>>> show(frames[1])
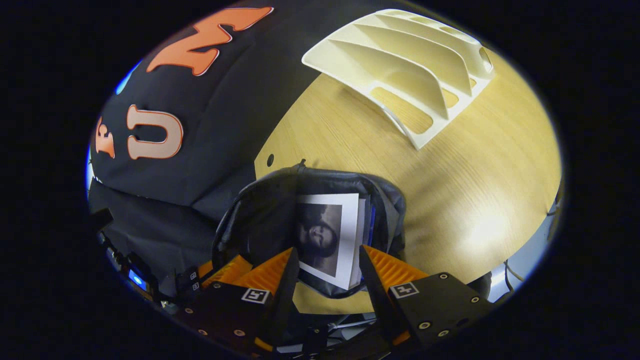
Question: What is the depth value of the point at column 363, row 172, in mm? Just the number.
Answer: 308

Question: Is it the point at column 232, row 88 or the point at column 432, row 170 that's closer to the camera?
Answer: point at column 432, row 170

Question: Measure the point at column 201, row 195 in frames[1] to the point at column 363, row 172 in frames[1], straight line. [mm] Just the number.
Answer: 903

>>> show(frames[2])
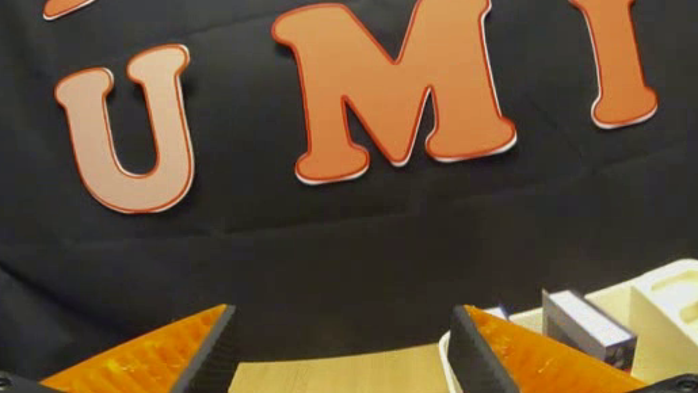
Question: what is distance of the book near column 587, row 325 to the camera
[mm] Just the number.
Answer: 343

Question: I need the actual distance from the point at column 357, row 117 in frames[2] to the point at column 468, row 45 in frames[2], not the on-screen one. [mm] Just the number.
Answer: 236

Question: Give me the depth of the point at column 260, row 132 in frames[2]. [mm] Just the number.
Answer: 726

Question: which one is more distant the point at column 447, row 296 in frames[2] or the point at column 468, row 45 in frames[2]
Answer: point at column 447, row 296 in frames[2]

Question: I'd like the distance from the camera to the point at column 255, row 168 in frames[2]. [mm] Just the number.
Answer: 739

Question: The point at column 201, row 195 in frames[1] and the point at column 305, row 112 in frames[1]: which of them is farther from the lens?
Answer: point at column 201, row 195 in frames[1]

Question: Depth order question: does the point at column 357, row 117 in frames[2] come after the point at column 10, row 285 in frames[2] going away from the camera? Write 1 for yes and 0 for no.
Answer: 0

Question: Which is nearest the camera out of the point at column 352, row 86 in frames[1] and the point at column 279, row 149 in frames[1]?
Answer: point at column 352, row 86 in frames[1]

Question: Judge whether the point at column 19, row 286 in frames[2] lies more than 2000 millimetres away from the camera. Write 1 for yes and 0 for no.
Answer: 0

